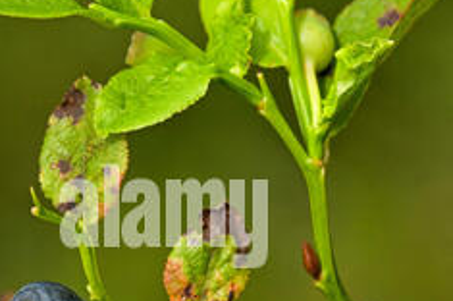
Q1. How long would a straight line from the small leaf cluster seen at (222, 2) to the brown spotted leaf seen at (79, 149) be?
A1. 1.7 centimeters

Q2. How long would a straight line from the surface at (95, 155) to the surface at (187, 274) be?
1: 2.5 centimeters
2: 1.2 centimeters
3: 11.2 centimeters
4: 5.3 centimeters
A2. 2

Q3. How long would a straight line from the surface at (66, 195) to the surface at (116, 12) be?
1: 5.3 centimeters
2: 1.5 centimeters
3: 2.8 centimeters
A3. 2

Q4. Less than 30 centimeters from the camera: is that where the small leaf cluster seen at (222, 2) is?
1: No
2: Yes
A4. 2

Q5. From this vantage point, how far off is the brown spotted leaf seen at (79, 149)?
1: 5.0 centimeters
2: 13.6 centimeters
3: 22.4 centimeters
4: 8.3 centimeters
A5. 2

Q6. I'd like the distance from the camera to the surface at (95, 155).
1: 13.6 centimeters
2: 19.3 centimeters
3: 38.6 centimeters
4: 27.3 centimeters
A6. 1

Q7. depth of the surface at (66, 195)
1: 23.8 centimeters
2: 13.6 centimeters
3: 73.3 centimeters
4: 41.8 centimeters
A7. 2

